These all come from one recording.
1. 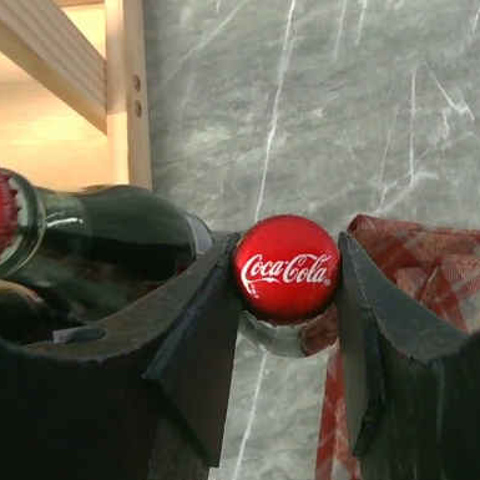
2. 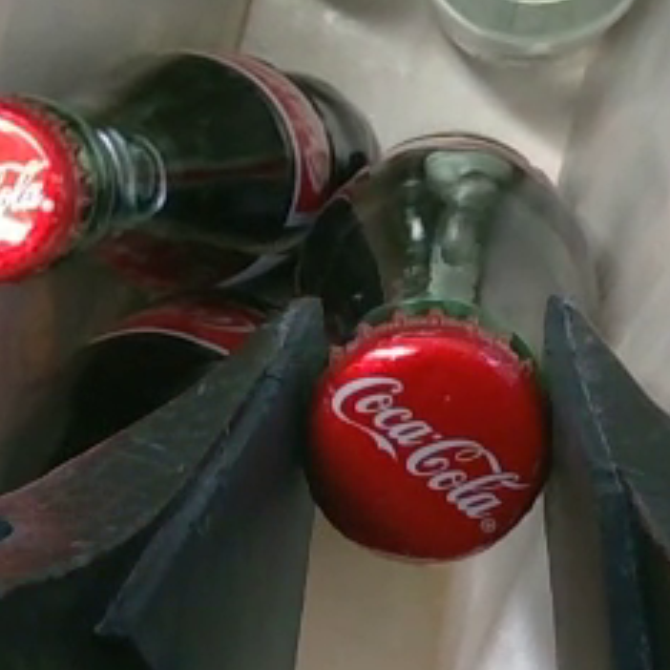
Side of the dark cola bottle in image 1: left.
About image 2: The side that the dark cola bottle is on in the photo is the left.
